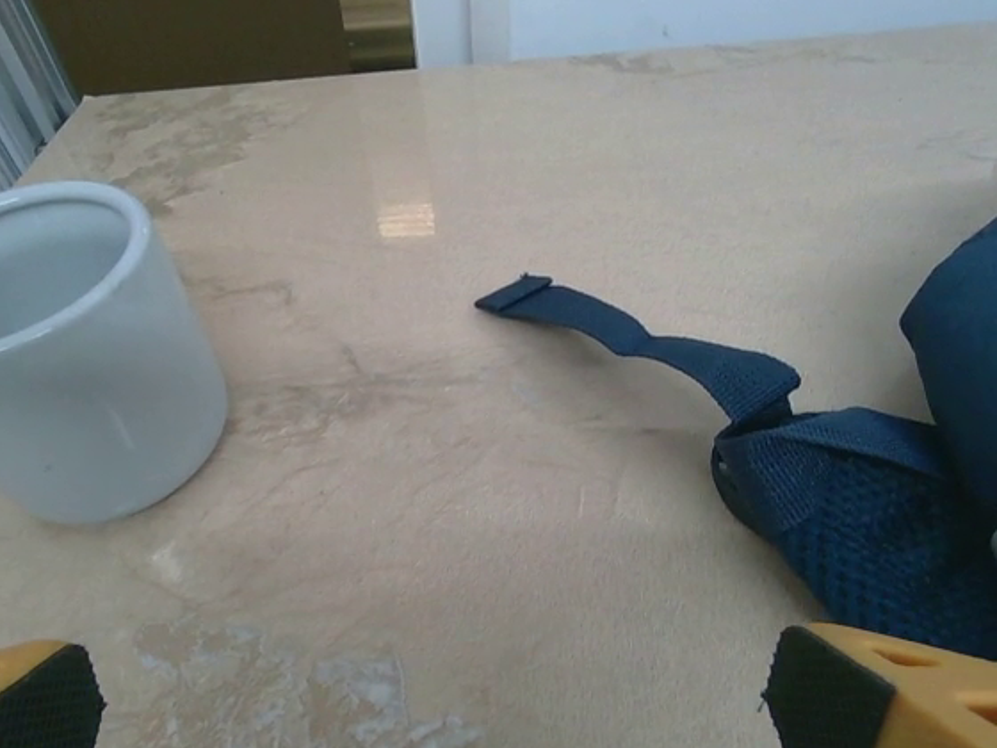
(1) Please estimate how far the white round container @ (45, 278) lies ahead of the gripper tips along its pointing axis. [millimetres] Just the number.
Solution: 129
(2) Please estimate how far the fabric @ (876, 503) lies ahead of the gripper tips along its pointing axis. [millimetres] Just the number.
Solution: 66
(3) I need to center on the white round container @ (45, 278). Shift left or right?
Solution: left
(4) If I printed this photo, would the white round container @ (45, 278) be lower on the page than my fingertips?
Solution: no
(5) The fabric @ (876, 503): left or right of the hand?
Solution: right
